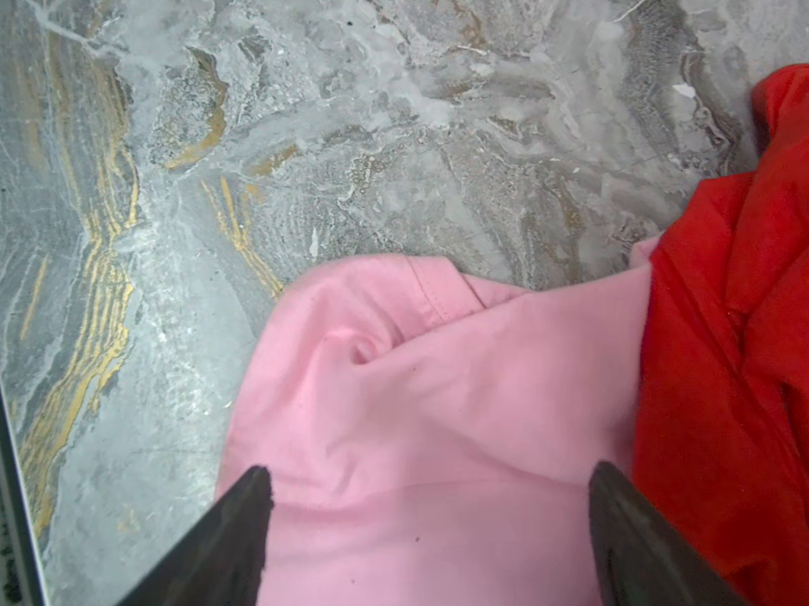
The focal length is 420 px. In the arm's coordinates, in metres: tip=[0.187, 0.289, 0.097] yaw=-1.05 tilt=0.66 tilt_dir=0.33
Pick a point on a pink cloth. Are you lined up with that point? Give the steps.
Pink cloth: pixel (443, 400)
Spot straight below the gripper: (397, 421)
Offset right in the image ≈ 0.018 m
Offset up in the image ≈ 0.007 m
Image right, in the arm's axes = (cos(yaw), sin(yaw)) = (cos(-1.05), sin(-1.05)) = (0.498, -0.867)
Image up, in the arm's axes = (-sin(yaw), cos(yaw)) = (0.867, 0.498)
Move = offset right × image right + offset up × image up = 0.018 × (0.498, -0.867) + 0.007 × (0.867, 0.498) = (0.015, -0.012) m
New position = tip + move = (0.187, 0.289) + (0.015, -0.012) = (0.202, 0.277) m
Distance to move = √(0.015² + (-0.012)²) = 0.019 m
Lined up (within 0.02 m)? 0.019 < 0.02, so yes
